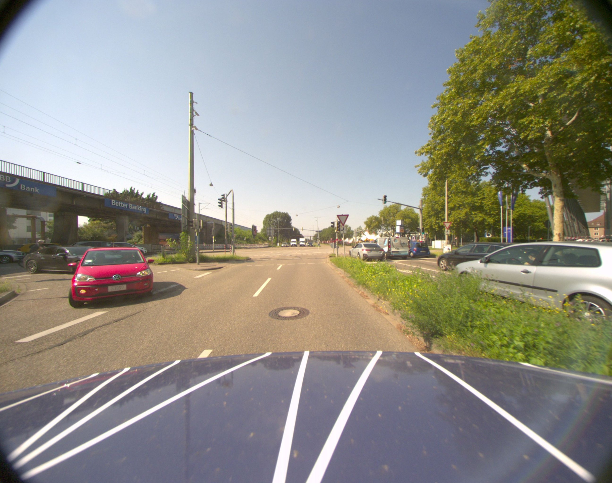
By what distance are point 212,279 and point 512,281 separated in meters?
9.93

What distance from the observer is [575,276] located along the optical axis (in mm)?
4301

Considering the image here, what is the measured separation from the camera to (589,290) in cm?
333

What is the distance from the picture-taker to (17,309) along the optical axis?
583cm

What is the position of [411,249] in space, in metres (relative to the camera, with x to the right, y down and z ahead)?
(8.37, 0.48, 17.24)

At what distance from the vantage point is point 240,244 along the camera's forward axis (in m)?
52.3

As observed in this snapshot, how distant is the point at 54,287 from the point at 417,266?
18.2 meters

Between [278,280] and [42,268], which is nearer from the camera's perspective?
[278,280]

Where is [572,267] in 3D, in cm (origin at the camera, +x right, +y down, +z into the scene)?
(534, 47, 433)

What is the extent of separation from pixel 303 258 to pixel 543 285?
55.9ft

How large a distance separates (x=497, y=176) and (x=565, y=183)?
4.53 m

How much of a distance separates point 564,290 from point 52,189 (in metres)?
30.7

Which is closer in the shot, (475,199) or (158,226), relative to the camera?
(475,199)

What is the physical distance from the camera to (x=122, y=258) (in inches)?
271

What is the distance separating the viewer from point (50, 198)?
19434mm

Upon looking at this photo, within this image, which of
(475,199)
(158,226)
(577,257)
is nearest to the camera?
(577,257)

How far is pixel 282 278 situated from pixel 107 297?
579cm

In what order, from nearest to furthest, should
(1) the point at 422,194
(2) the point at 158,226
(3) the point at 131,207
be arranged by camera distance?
(3) the point at 131,207, (2) the point at 158,226, (1) the point at 422,194

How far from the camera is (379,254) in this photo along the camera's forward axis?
15.1 metres

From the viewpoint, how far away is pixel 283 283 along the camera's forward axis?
8503 mm

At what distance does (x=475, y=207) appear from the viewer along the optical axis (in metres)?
45.4

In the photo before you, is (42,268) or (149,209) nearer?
(42,268)

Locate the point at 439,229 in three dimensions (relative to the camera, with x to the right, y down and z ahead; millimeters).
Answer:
(26656, -2983, 43470)
